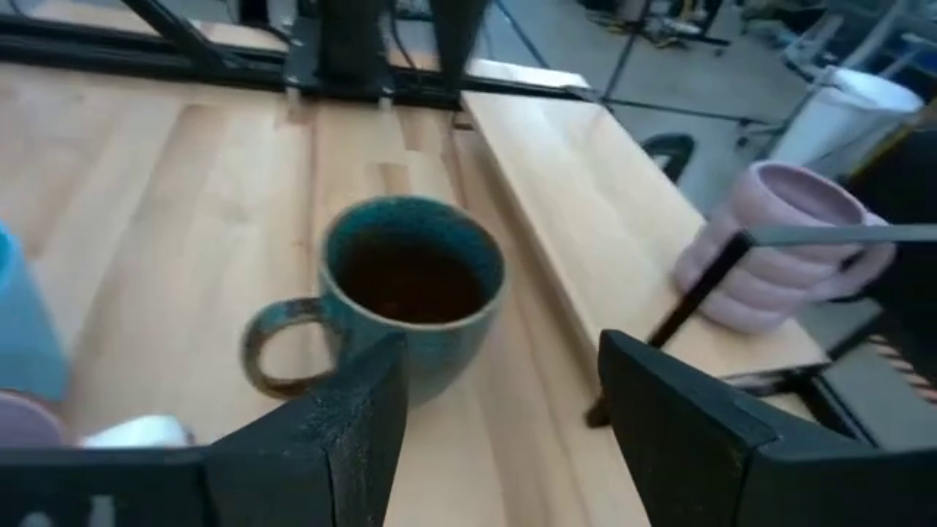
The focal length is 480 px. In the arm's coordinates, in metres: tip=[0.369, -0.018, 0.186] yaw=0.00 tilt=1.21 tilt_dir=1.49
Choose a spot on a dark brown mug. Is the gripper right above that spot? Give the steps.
Dark brown mug: pixel (412, 294)
Going straight down, the gripper lands: below the picture
Offset right in the picture: about -0.017 m
Offset up in the picture: about 0.148 m
Picture right, in the arm's axes = (cos(yaw), sin(yaw)) = (cos(0.00), sin(0.00)) = (1.000, 0.000)
Picture up, in the arm's axes = (-sin(yaw), cos(yaw)) = (0.000, 1.000)
Move = offset right * picture right + offset up * picture up = -0.017 * (1.000, 0.000) + 0.148 * (0.000, 1.000) = (-0.017, 0.148) m
New position = tip + move = (0.369, -0.018) + (-0.017, 0.148) = (0.352, 0.130) m
Length of the move = sqrt((-0.017)^2 + 0.148^2) = 0.149 m
Lined up (within 0.02 m)? 0.149 >= 0.02, so no
